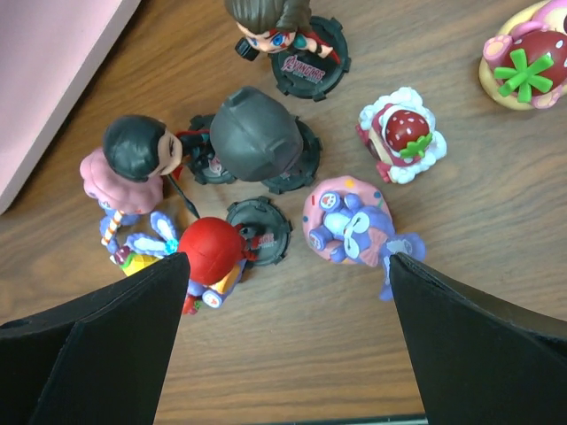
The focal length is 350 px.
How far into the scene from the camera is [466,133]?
0.22 meters

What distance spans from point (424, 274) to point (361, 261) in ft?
0.32

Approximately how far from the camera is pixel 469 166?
0.743ft

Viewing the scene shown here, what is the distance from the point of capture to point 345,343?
27.2 cm

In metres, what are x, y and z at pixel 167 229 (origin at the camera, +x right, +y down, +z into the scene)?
(-0.099, 0.009, 0.280)

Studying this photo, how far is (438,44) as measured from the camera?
0.22 meters

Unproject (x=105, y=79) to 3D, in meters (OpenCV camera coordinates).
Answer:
(-0.159, -0.119, 0.297)

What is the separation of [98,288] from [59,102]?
0.17 meters

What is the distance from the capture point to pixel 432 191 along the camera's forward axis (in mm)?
235

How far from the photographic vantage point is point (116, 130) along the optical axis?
0.637 ft

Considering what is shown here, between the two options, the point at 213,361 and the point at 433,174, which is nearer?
the point at 433,174

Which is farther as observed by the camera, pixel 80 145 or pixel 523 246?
pixel 80 145

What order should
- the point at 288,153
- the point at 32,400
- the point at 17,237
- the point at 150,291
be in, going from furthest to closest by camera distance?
1. the point at 17,237
2. the point at 288,153
3. the point at 150,291
4. the point at 32,400

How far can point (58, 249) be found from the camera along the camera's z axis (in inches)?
13.61

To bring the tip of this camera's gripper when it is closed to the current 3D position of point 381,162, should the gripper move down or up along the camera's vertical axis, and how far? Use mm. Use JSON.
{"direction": "up", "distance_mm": 52}

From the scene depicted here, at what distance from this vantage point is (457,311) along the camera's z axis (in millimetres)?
89

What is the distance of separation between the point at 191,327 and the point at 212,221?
0.16m

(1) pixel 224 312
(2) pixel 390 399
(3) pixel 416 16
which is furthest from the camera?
(1) pixel 224 312

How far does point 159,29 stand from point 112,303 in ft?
0.85

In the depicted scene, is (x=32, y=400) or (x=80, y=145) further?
(x=80, y=145)

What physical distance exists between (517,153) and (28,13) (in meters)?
0.38

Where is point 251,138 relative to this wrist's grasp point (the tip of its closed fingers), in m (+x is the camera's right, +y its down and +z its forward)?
(-0.017, -0.055, 0.015)

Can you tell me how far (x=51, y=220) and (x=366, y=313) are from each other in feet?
1.03

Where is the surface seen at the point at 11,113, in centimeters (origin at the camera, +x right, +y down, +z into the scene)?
(-24.1, -9.0, 29.7)

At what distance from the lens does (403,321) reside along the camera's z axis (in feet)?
0.43

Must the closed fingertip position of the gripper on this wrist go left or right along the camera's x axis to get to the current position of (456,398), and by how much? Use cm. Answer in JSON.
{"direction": "right", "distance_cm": 4.4}

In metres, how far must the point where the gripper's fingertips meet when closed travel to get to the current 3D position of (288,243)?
0.12
